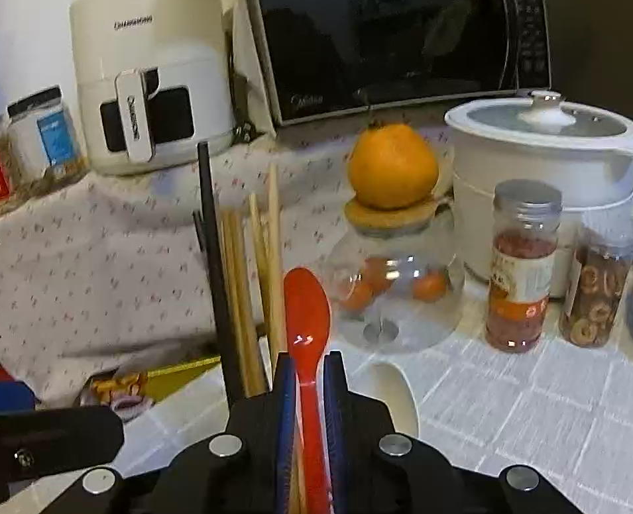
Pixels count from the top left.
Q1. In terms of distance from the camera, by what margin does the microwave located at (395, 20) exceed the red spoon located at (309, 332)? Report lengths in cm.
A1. around 29.7cm

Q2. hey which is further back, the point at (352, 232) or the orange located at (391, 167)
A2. the point at (352, 232)

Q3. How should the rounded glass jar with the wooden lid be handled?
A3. Hold it gently and keep it upright, since glass can break and something is resting on its lid.

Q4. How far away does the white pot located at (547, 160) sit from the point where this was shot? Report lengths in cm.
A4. around 30.9cm

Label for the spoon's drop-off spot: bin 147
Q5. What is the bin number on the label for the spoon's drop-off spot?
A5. The label gives bin 147.

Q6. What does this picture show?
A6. A gripper holds a spoon in front of a kitchen table with chopsticks, glass jars, fruit, a pot and a microwave.

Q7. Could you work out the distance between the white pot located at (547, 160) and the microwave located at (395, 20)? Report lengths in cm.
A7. around 28.4cm

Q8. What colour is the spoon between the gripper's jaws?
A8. Red-orange

